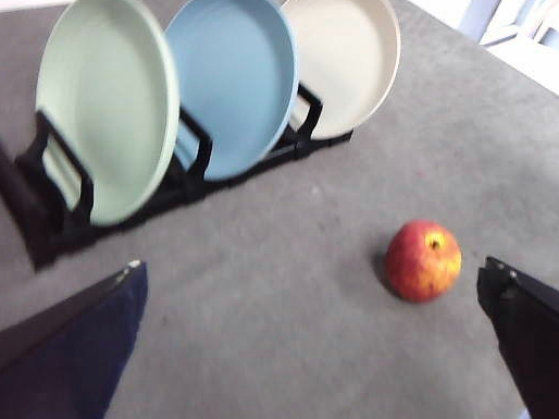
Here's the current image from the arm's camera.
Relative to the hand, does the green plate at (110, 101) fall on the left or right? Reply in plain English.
Pretty sure it's left.
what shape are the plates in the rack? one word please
round
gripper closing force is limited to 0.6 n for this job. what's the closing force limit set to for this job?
the closing force is limited to 0.6 n.
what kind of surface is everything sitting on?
a plain grey tabletop
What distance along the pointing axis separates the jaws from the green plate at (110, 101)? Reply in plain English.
34.6 cm along the approach axis.
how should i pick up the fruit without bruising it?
close the fingers gently around its sides and lift it without squeezing hard.
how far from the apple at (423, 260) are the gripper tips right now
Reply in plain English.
35.1 cm away.
